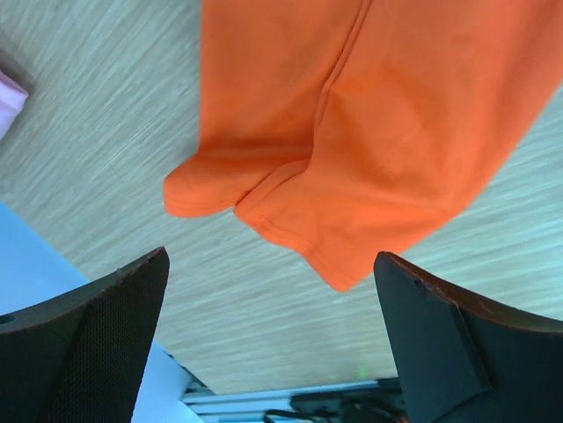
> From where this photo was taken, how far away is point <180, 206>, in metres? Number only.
0.242
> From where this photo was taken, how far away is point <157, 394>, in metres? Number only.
0.526
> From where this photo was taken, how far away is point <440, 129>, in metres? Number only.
0.201
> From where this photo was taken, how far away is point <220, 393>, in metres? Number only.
0.503
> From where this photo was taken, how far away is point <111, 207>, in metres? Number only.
0.333
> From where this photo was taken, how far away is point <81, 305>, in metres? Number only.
0.086
